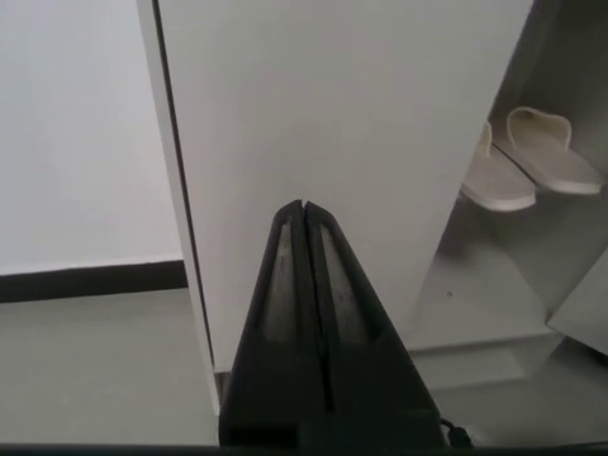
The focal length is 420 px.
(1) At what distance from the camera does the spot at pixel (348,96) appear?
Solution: Measured from the camera, the spot at pixel (348,96) is 27.0 cm away.
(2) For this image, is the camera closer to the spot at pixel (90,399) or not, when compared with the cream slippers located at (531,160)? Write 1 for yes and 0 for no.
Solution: 0
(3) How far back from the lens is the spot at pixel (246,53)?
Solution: From where the picture was taken, the spot at pixel (246,53) is about 23.5 cm away.
